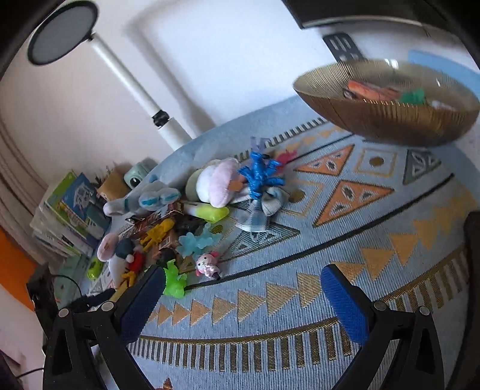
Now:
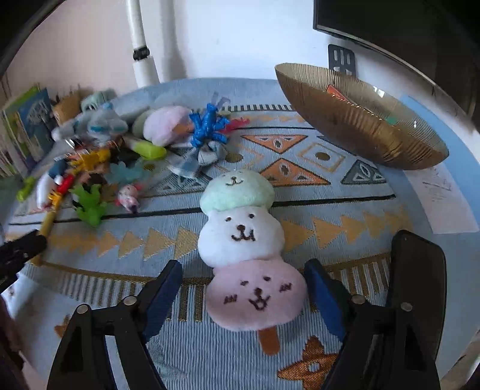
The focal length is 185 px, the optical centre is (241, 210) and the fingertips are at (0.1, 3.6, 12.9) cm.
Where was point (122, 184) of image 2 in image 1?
[197, 255]
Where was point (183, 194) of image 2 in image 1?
[260, 250]
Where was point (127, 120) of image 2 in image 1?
[177, 186]
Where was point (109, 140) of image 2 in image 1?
[167, 209]
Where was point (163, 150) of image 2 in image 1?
[225, 209]
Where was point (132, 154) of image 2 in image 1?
[195, 220]
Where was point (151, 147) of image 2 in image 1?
[211, 210]
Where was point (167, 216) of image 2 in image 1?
[251, 275]
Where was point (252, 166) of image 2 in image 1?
[317, 200]
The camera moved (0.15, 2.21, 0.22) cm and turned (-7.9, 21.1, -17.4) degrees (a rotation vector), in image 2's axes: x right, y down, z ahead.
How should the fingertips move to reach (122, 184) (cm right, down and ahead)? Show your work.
Same point in image 1: (197, 255)
Lens distortion: too large to triangulate
Depth ≈ 16.4 cm
Right of the camera ≈ -12.5 cm
Down from the camera ≈ -2.7 cm
From the fingertips = (right, down, depth) - fingertips = (-12.5, -2.7, 16.4) - (0.1, 3.6, 12.9) = (-12.6, -6.3, 3.5) cm
Between the fingers? no
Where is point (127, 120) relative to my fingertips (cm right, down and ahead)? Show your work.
Same point in image 1: (177, 186)
Lens distortion: too large to triangulate
Depth ≈ 22.0 cm
Right of the camera ≈ -17.5 cm
Down from the camera ≈ -13.9 cm
From the fingertips = (right, down, depth) - fingertips = (-17.5, -13.9, 22.0) - (0.1, 3.6, 12.9) = (-17.6, -17.5, 9.1) cm
Between the fingers? no
